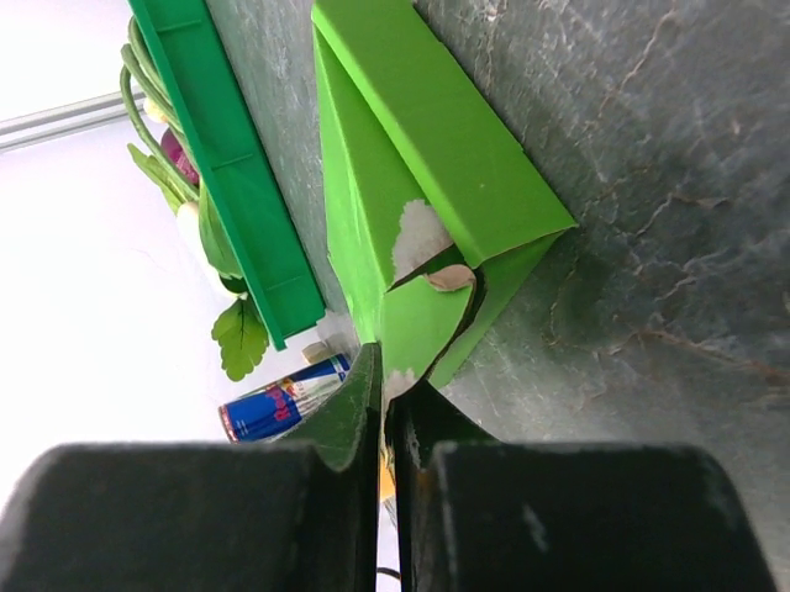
To grasp the can near 278,413, the jaws have to slide left.
From the fingertips, the distance to the paper box near 420,160 comes to 6.9 cm.
To be level with the can near 278,413, the gripper must still advance 12.5 cm.
